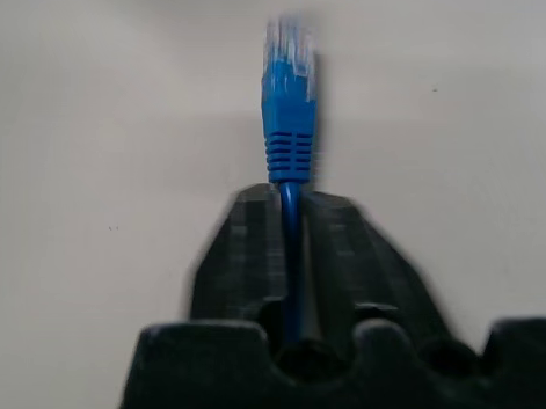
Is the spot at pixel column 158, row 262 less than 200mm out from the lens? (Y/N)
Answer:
Y
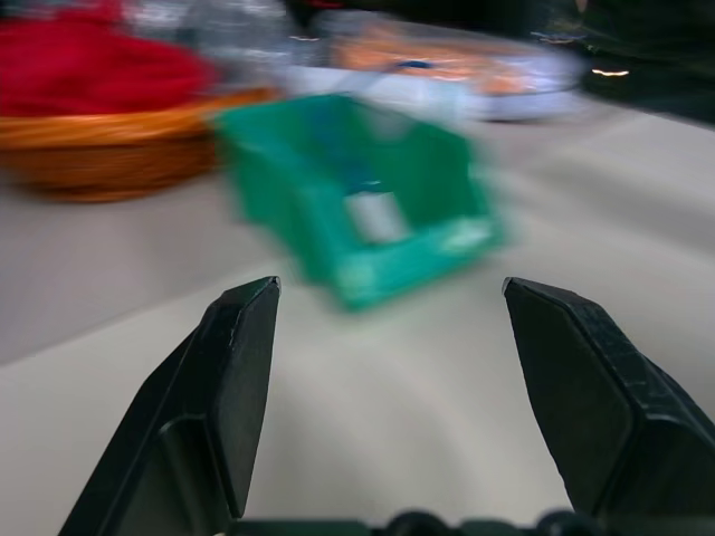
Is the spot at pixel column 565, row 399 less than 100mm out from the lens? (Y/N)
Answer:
Y
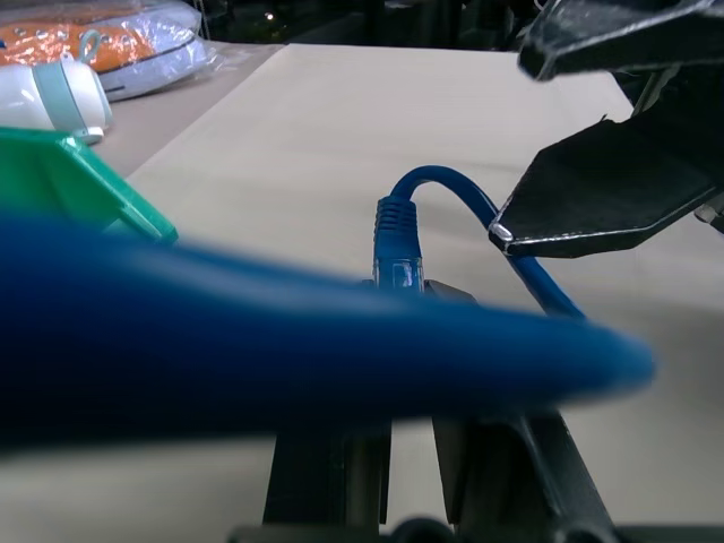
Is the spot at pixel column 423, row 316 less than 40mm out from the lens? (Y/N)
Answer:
N
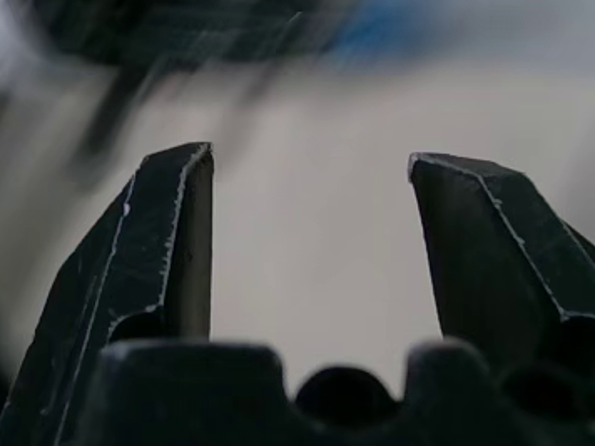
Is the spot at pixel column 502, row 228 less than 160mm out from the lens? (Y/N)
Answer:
Y
